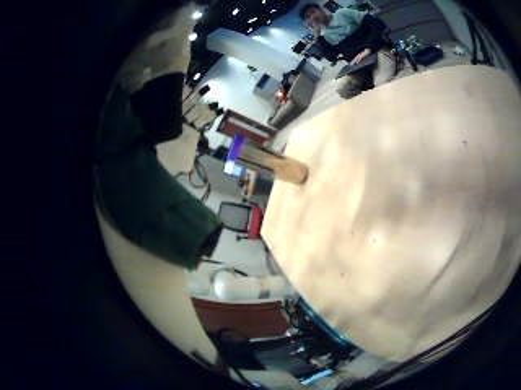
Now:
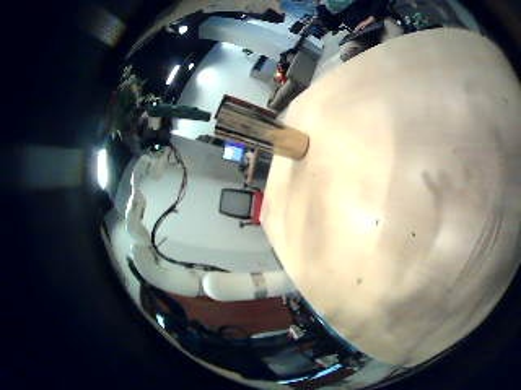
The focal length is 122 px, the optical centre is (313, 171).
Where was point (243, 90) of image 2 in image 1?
[245, 105]
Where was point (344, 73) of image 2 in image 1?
[340, 114]
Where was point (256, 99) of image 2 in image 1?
[257, 116]
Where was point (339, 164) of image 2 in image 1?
[331, 193]
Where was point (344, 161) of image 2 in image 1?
[334, 191]
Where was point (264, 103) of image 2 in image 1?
[265, 119]
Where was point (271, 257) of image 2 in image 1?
[266, 270]
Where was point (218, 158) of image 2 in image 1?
[219, 172]
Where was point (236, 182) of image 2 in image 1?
[235, 196]
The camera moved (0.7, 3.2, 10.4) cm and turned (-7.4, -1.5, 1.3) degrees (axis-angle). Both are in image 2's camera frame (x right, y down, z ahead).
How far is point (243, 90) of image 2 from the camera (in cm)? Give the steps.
Same point in image 1: (245, 105)
Lens distortion: too large to triangulate
Depth ≈ 290.1 cm
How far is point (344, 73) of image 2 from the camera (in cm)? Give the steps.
Same point in image 1: (340, 114)
Lens distortion: too large to triangulate
Depth ≈ 32.3 cm
